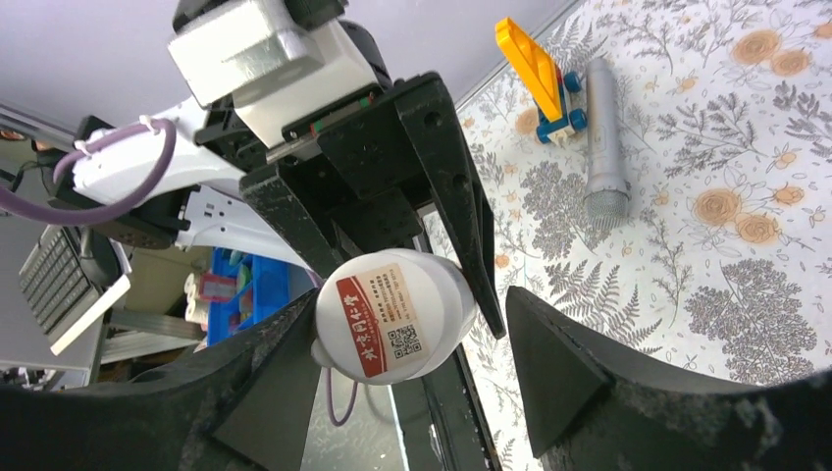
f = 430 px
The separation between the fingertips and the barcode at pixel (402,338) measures 0.02 m.
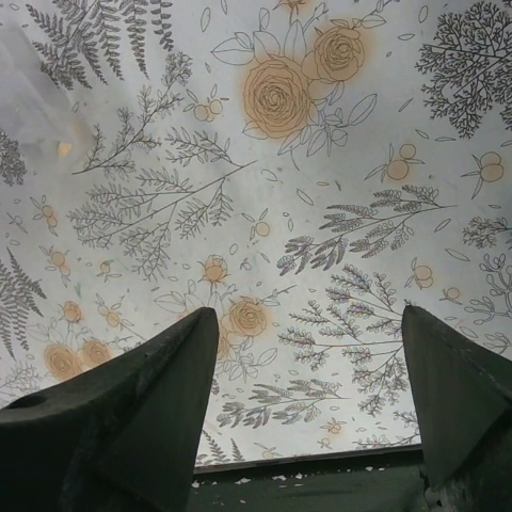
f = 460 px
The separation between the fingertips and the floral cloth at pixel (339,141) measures 0.13 m.
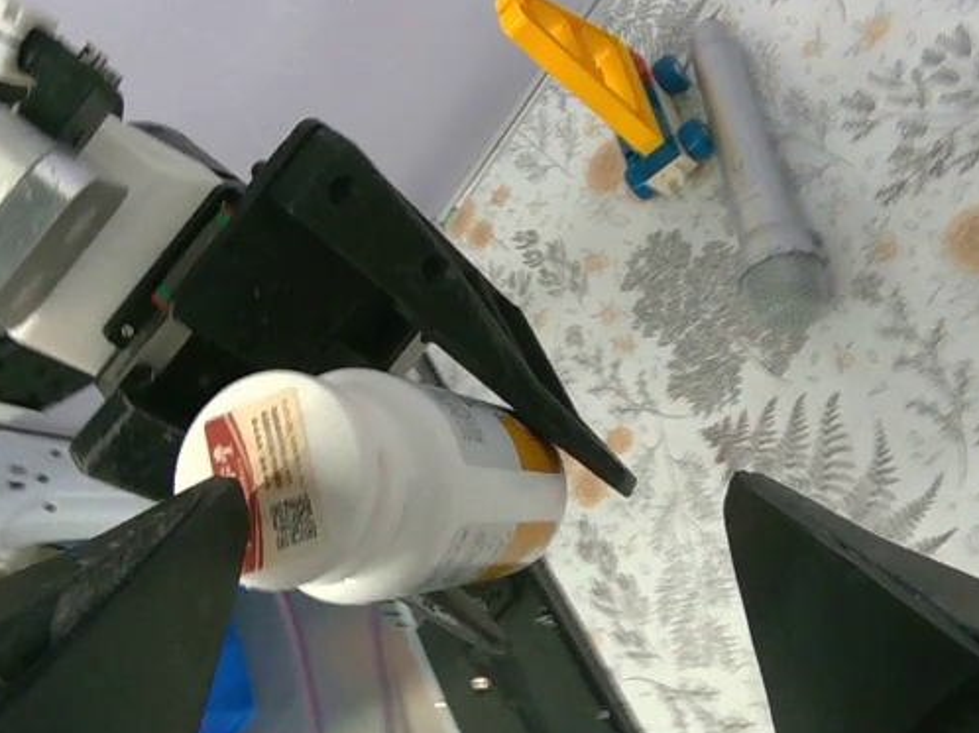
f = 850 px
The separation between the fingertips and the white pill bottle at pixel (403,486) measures 0.02 m.
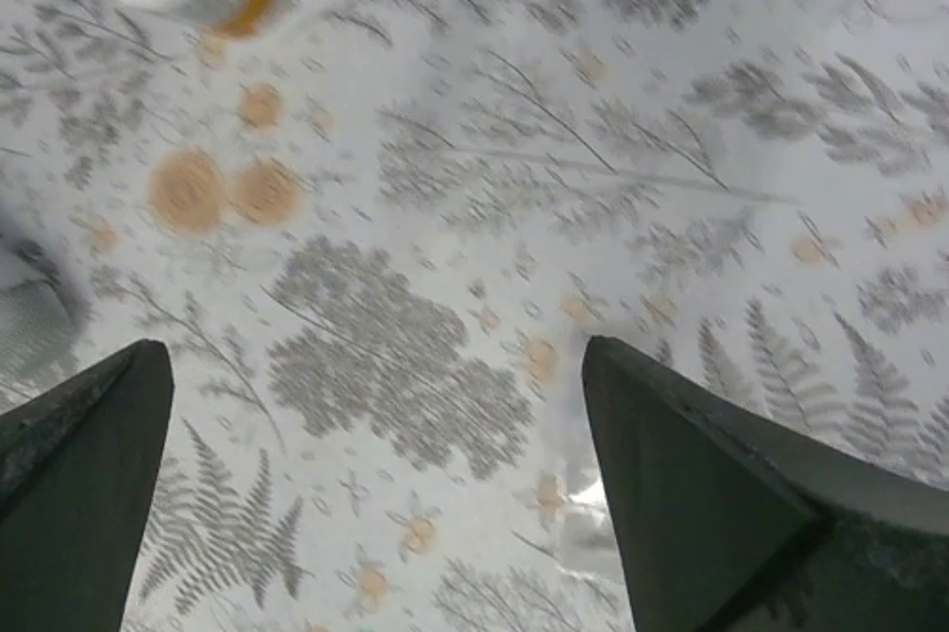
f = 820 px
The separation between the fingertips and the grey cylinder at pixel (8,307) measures 0.28 m.
